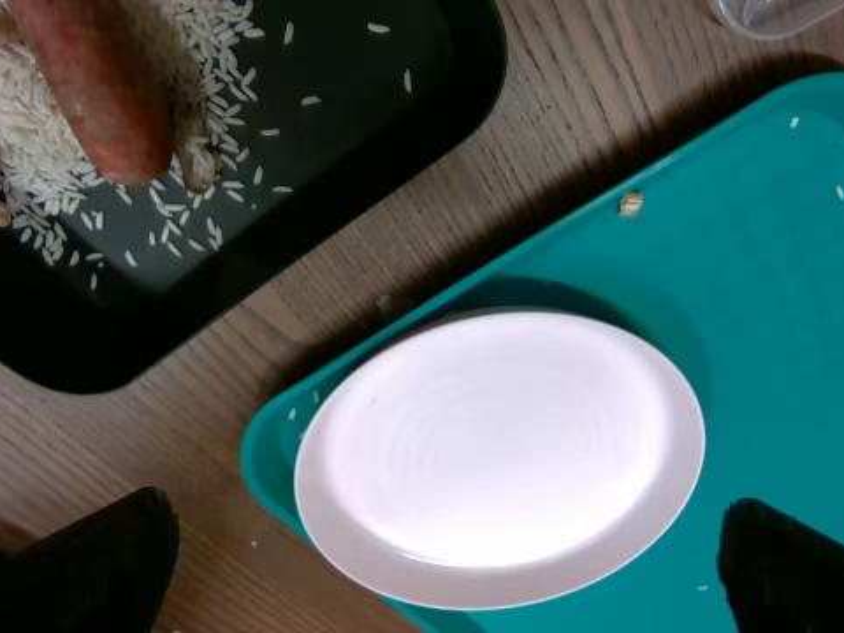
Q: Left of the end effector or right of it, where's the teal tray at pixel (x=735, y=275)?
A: right
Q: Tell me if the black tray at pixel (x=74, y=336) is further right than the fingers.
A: no
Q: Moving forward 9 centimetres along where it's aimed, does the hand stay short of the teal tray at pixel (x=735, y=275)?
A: yes
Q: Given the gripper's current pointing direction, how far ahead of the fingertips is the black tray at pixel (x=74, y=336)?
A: 0.111 metres
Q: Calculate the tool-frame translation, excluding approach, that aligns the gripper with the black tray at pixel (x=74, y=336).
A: 0.136 metres to the left / 0.024 metres down
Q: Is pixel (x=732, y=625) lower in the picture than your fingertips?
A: yes
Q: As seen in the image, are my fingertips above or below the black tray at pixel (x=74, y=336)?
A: below
